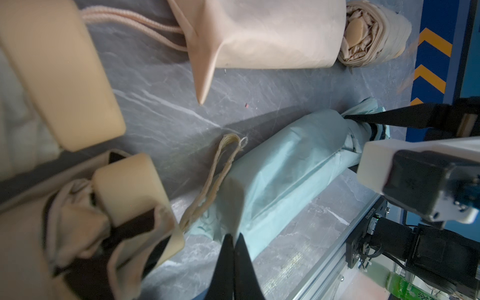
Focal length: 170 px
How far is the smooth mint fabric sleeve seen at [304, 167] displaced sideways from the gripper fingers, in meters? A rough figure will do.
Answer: 0.06 to the right
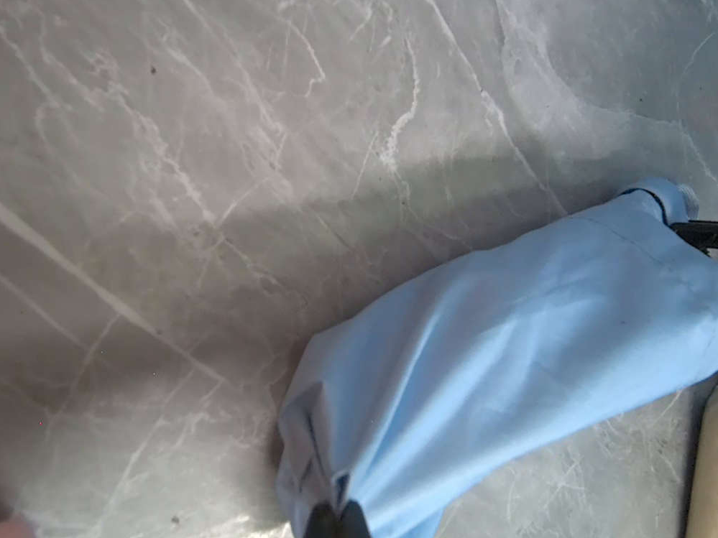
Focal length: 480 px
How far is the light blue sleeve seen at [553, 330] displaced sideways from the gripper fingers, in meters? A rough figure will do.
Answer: 0.06 to the right
